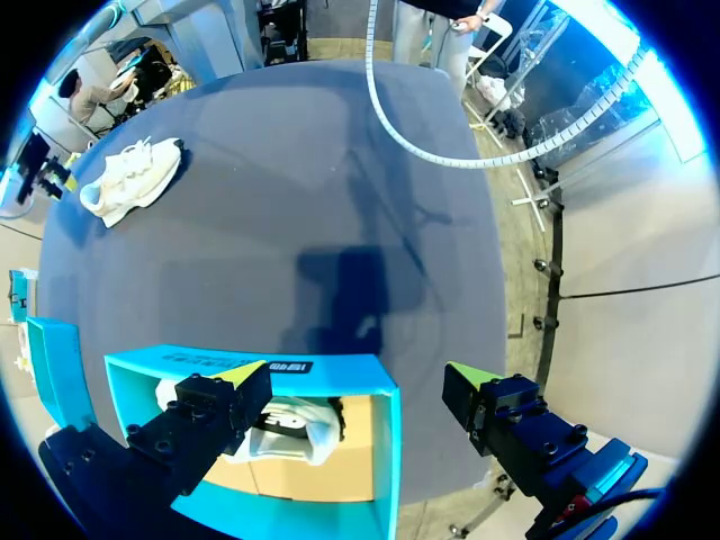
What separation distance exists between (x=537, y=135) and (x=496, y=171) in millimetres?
601

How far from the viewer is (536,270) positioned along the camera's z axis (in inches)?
47.68

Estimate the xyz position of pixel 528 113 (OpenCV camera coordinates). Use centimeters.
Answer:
(135.4, -129.5, 118.5)

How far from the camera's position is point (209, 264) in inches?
12.78

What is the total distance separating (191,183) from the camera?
0.339 m

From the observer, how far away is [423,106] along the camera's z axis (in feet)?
1.298

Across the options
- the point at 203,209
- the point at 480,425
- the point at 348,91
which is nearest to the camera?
the point at 480,425

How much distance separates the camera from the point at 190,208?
1.093 ft

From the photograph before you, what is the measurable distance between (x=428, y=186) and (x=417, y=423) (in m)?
0.389

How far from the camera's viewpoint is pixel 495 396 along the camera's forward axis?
59 mm

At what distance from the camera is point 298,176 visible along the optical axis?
13.92 inches

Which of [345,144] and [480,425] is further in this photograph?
[345,144]

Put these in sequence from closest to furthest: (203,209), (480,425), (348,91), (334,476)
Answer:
(480,425) → (334,476) → (203,209) → (348,91)

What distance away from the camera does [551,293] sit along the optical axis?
117.7 centimetres

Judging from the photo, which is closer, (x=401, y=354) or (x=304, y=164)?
(x=401, y=354)

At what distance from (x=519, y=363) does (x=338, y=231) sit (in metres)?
1.403

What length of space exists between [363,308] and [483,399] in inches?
10.70

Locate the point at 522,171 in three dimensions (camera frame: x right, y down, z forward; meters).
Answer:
(1.209, -0.765, 1.319)

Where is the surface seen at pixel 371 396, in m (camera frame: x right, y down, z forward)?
(0.020, 0.174, 0.312)

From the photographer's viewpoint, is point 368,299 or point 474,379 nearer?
point 474,379

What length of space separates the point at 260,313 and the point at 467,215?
1.202 feet

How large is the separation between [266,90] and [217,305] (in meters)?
0.457

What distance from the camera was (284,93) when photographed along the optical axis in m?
0.377
